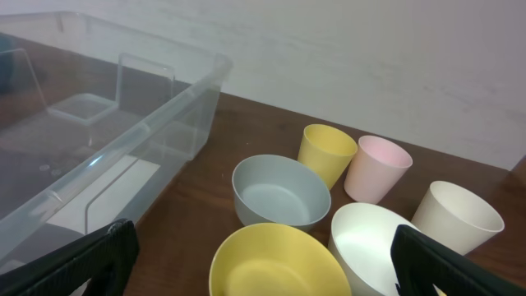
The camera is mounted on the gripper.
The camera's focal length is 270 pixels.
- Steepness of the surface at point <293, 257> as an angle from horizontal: 75°
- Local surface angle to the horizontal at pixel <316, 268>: 72°
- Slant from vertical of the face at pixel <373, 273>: 89°
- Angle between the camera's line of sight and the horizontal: 32°
